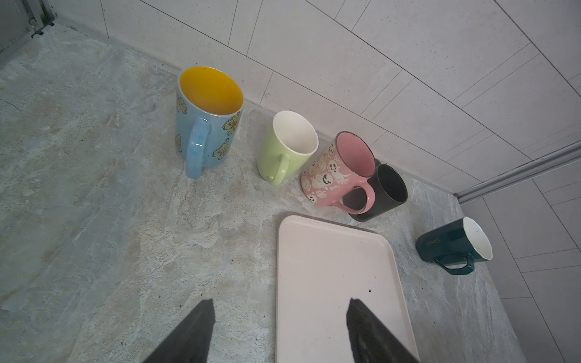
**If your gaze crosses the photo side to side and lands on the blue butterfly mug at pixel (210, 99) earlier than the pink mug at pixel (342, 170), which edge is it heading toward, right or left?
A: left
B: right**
B: right

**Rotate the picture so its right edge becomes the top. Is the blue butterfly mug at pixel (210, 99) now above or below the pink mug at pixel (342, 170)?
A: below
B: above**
A: below

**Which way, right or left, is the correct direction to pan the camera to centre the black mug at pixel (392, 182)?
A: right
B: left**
A: right

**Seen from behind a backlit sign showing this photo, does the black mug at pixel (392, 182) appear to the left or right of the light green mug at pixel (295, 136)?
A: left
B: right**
A: left

